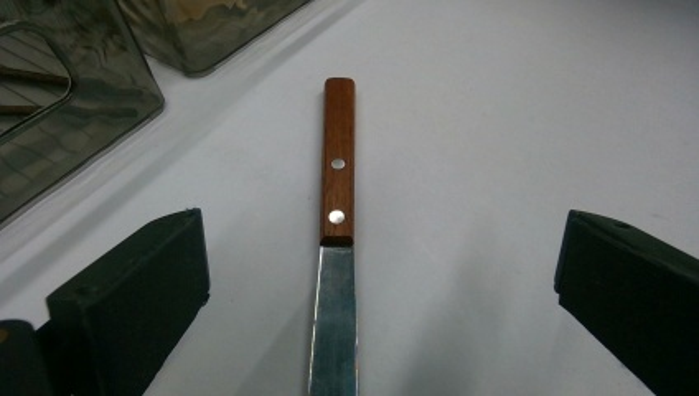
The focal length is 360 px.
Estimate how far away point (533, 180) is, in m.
0.164
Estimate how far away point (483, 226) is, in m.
0.148
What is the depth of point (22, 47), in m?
0.213
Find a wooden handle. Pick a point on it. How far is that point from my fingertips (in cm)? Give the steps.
Where the fingertips would meet: at (380, 221), depth ≈ 11.4 cm
Wooden handle: at (338, 139), depth ≈ 16.3 cm
Forward = object depth - fingertip depth = 16.3 - 11.4 = 4.9 cm
Right of the fingertips ≈ -1.4 cm
Down from the fingertips ≈ -3.4 cm
Straight-line distance = √(forward² + right² + down²) = √(4.9² + (-1.4)² + (-3.4)²) = 6.1 cm
